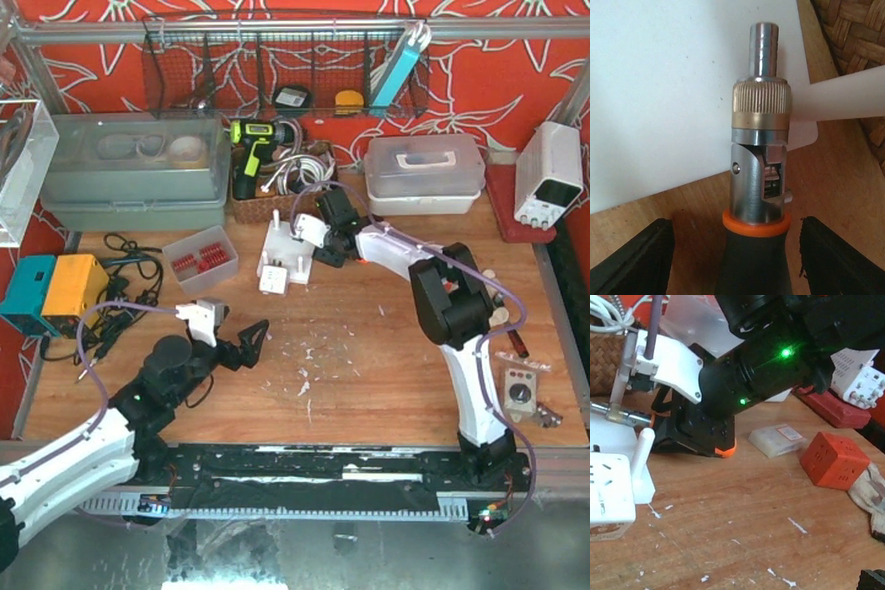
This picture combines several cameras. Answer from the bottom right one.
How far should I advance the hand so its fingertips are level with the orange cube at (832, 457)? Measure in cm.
34.9 centimeters ahead.
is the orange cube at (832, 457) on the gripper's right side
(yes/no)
yes
